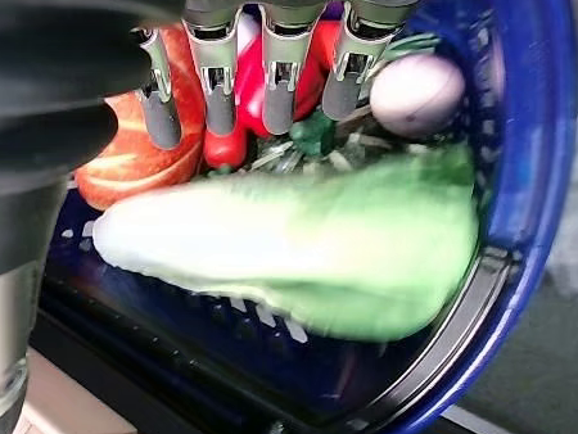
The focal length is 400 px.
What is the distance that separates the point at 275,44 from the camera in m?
0.149

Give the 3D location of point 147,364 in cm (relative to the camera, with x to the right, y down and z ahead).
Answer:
(-10.9, 11.2, 30.0)

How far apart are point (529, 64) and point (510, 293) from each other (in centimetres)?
10.9

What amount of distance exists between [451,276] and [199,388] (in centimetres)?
18.8

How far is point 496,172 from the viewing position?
231 millimetres

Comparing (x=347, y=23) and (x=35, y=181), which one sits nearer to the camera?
(x=35, y=181)

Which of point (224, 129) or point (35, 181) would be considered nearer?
point (35, 181)

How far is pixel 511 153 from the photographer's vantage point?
219 millimetres

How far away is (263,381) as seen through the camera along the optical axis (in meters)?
0.317

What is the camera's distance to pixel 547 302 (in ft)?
1.999

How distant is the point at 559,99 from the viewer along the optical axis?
0.196m

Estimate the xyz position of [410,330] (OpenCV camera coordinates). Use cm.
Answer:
(7.6, 7.2, 26.9)

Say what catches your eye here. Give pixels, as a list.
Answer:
- cabbage (288, 256)

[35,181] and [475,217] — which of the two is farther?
[475,217]

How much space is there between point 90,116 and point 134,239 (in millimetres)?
332

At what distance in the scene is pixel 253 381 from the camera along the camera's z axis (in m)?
0.312

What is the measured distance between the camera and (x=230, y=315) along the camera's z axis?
1.308 ft

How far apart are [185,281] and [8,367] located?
29.6 centimetres
